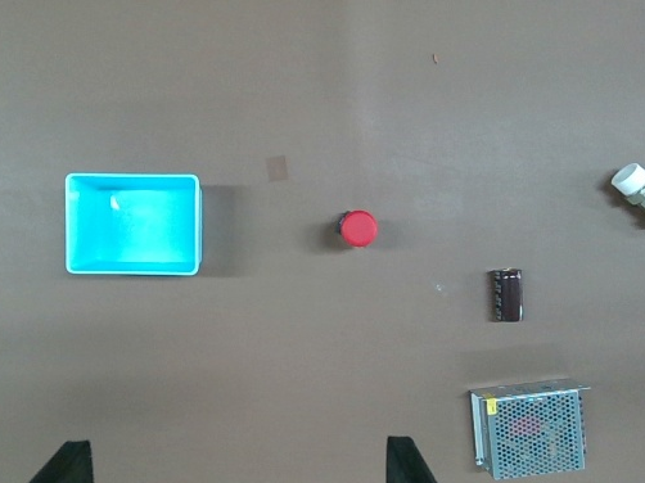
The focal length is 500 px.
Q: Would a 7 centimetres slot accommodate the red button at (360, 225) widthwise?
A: yes
